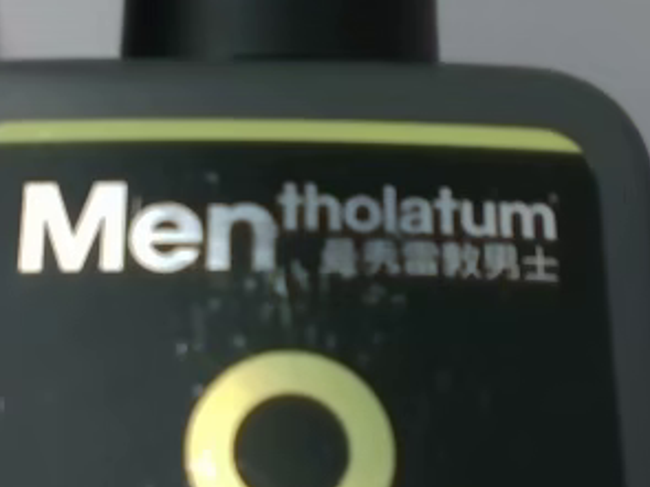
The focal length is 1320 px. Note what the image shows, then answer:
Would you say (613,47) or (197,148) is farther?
(613,47)

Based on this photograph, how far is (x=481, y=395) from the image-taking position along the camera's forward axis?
3.94 inches

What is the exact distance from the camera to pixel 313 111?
105 mm

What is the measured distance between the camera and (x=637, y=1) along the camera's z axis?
42.6 centimetres

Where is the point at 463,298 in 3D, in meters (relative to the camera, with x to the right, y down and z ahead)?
(0.011, 0.004, 0.102)

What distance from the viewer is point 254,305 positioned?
0.100 m

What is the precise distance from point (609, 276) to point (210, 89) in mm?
34

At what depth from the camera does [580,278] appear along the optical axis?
0.104 m

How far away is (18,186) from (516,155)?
3.9 centimetres

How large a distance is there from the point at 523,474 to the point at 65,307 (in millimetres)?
36

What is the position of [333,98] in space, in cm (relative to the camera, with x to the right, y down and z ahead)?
(0.1, -1.1, 10.5)

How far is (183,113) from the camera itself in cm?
10.4

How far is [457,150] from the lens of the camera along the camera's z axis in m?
0.105

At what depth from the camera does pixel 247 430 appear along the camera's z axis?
0.097 m

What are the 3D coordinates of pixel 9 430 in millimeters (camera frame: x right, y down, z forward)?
(-23, 14, 96)

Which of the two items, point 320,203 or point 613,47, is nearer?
point 320,203

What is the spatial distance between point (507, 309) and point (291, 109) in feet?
0.075

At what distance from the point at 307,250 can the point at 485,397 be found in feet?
0.057

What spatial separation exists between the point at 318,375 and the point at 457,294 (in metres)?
0.012

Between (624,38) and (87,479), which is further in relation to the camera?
(624,38)

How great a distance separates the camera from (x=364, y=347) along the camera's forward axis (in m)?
0.100
